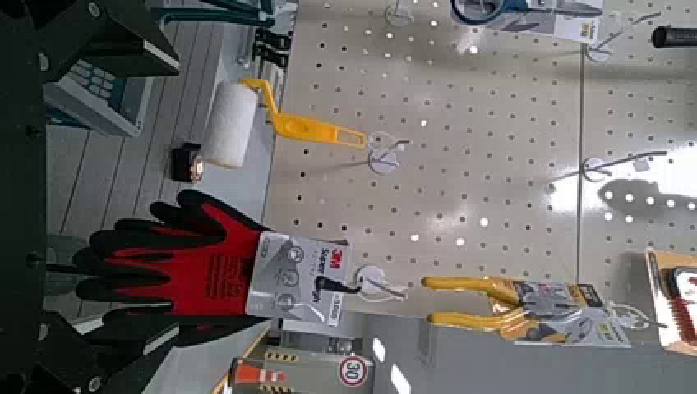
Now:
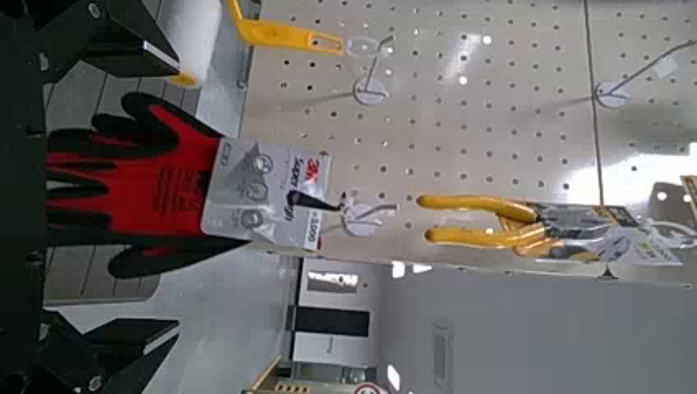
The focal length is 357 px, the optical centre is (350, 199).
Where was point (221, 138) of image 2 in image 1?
[261, 232]
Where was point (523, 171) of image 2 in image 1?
[512, 238]
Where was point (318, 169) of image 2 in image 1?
[341, 258]
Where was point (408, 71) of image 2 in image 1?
[417, 142]
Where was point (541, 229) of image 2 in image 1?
[521, 313]
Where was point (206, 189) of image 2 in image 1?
[249, 278]
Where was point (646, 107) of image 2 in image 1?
[626, 180]
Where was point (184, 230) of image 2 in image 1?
[231, 312]
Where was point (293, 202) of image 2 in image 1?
[320, 286]
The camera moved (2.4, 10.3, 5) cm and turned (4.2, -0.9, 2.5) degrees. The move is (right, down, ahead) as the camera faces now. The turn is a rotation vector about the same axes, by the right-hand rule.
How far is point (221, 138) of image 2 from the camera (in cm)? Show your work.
In image 1: (261, 232)
Lens distortion: small
With the camera's turn undone = (261, 232) rotated by (-4.2, 0.9, -2.5) degrees = (268, 262)
Shift in y = 262 − 138 = 124 px
Pixels from centre = 262 − 199 = 63 px
Depth = (focal length × move down − pixels from centre × move ahead) / shift = (357 × 10.3 − 63 × 5) / 124 = (3677.1 − 315) / 124 = 3362.1 / 124 = 27.1 cm
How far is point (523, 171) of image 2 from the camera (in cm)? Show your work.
In image 1: (512, 238)
Lens distortion: small
With the camera's turn undone = (512, 238) rotated by (-4.2, 0.9, -2.5) degrees = (523, 258)
Shift in y = 258 − 171 = 87 px
Pixels from centre = 258 − 199 = 59 px
Depth = (focal length × move down − pixels from centre × move ahead) / shift = (357 × 10.3 − 59 × 5) / 87 = (3677.1 − 295) / 87 = 3382.1 / 87 = 38.9 cm
